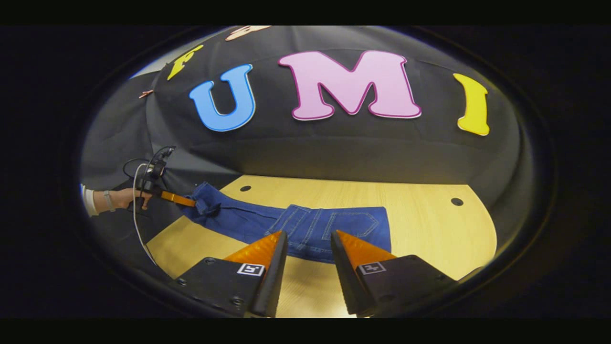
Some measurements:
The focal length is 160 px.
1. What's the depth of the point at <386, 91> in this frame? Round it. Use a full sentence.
The camera is separated from the point at <386, 91> by 12 in.
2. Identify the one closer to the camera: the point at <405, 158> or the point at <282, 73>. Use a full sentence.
Measured from the camera, the closer of the point at <405, 158> and the point at <282, 73> is the point at <282, 73>.
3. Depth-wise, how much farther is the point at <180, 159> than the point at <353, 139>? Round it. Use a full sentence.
With the point at <353, 139> set to zero depth, the point at <180, 159> sits at 8 in.
